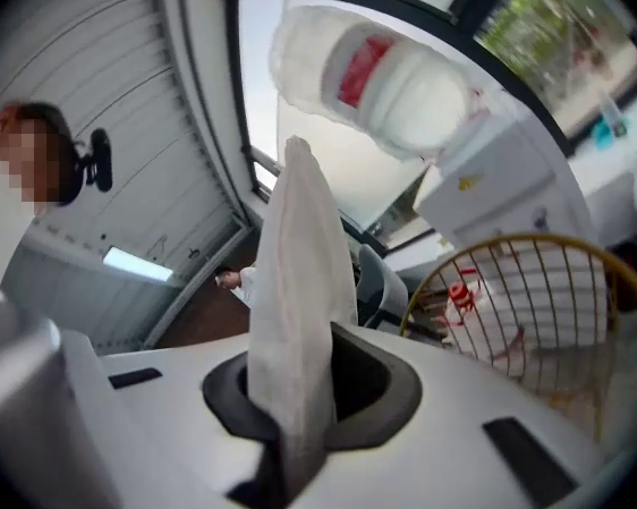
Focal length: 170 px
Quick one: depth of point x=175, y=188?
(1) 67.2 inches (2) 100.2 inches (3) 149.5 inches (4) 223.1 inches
(1)

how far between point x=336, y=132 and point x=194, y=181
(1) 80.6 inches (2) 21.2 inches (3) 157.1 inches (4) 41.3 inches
(1)

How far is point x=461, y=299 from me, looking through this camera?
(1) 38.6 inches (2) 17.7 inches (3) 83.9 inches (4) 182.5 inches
(2)

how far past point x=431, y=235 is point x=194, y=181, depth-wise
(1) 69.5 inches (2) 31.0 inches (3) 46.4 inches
(2)

